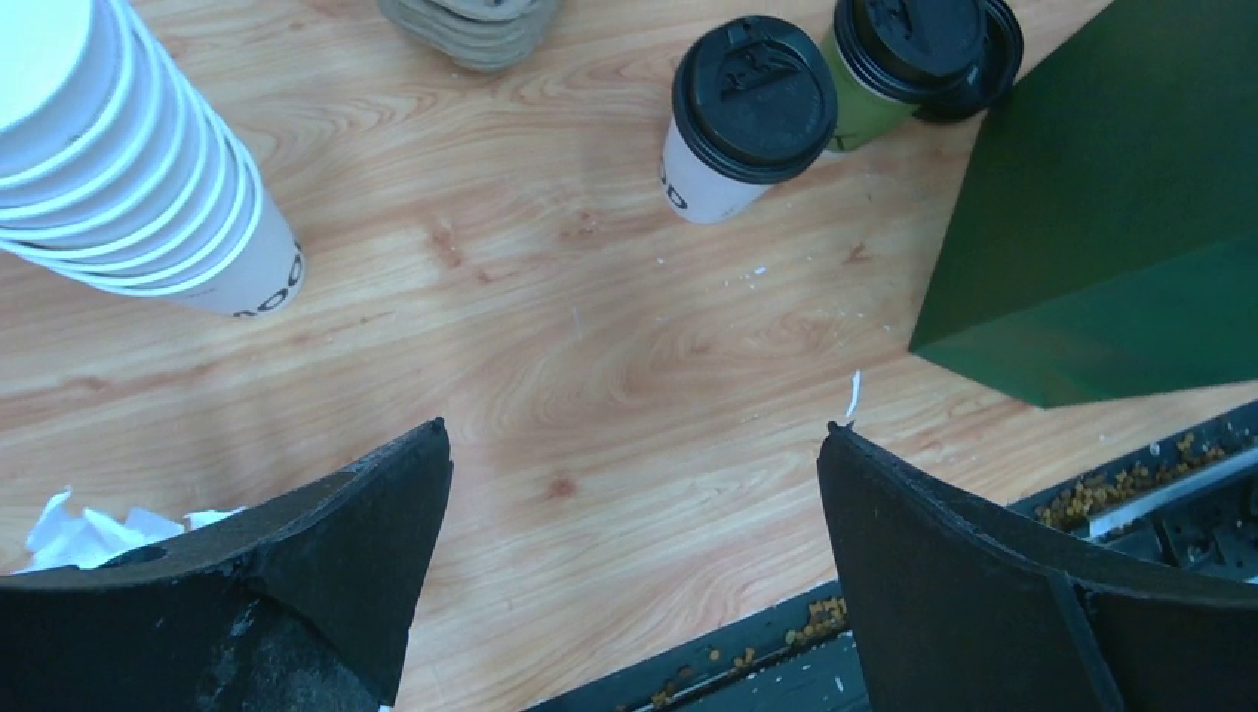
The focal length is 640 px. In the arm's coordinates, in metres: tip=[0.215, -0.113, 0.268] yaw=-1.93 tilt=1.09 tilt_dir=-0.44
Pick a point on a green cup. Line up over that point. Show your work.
Green cup: at (902, 45)
Spot straight below the gripper: (566, 469)
Error right in the image: about 0.166 m
Error up in the image: about 0.228 m
Image right, in the arm's axes = (cos(yaw), sin(yaw)) = (cos(-1.93), sin(-1.93)) = (-0.352, -0.936)
Image up, in the arm's axes = (-sin(yaw), cos(yaw)) = (0.936, -0.352)
Move = error right * image right + error up * image up = 0.166 * (-0.352, -0.936) + 0.228 * (0.936, -0.352) = (0.155, -0.236) m
New position = tip + move = (0.215, -0.113) + (0.155, -0.236) = (0.370, -0.349) m
Distance to move = sqrt(0.155^2 + (-0.236)^2) = 0.282 m
Lined up before moving (within 0.02 m)? 0.282 >= 0.02, so no
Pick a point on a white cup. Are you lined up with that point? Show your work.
White cup: at (63, 51)
Spot straight below the gripper: (566, 469)
Error right in the image: about -0.149 m
Error up in the image: about 0.098 m
Image right, in the arm's axes = (cos(yaw), sin(yaw)) = (cos(-1.93), sin(-1.93)) = (-0.352, -0.936)
Image up, in the arm's axes = (-sin(yaw), cos(yaw)) = (0.936, -0.352)
Move = error right * image right + error up * image up = -0.149 * (-0.352, -0.936) + 0.098 * (0.936, -0.352) = (0.144, 0.105) m
New position = tip + move = (0.215, -0.113) + (0.144, 0.105) = (0.359, -0.008) m
Distance to move = sqrt(0.144^2 + 0.105^2) = 0.178 m
Lined up (within 0.02 m)? 0.178 >= 0.02, so no
